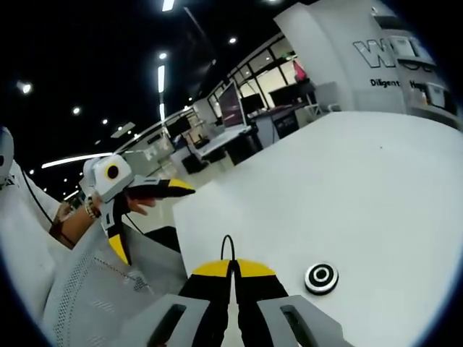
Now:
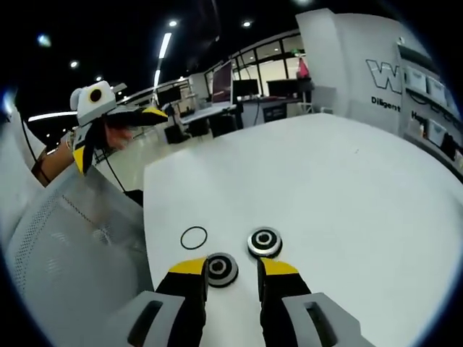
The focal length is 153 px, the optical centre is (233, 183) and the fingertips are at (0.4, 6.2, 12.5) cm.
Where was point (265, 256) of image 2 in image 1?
[323, 291]
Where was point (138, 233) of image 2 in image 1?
[182, 279]
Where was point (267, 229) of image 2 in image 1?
[323, 263]
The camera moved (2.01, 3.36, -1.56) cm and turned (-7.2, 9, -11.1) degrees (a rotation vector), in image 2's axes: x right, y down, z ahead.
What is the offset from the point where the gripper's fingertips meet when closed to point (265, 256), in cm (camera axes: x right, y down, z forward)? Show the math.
In image 1: (323, 291)
Lens distortion: too large to triangulate
Estimated depth ≈ 16.4 cm
Right of the camera ≈ 3.8 cm
Down from the camera ≈ 8.6 cm
Offset = (right, down, depth) − fingertips = (3.8, 8.6, 16.4) − (0.4, 6.2, 12.5) = (3.4, 2.4, 3.9) cm
Between the fingers? no
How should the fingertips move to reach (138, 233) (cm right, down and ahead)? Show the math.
In image 1: (182, 279)
Lens distortion: too large to triangulate
Estimated depth ≈ 26.6 cm
Right of the camera ≈ -20.0 cm
Down from the camera ≈ 10.4 cm
Offset = (right, down, depth) − fingertips = (-20.0, 10.4, 26.6) − (0.4, 6.2, 12.5) = (-20.4, 4.2, 14.1) cm
Between the fingers? no
